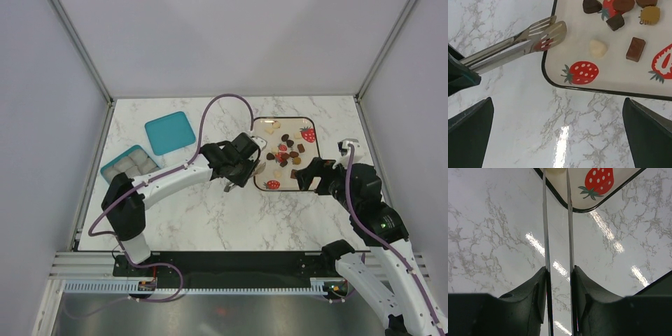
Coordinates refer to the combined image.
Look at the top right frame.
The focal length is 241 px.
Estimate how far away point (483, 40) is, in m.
0.51
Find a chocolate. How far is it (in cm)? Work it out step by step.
Location: (623, 4)
Opposite edges: (614, 8), (634, 0)
Span in the image = sqrt((634 - 614)^2 + (8 - 0)^2) = 22 px
Physical span: about 3.4 cm
Distance from the camera = focal length * physical span / span in the image = 241 * 3.4 / 22 = 37.2 cm
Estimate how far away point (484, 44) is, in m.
0.50
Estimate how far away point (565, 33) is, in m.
0.43
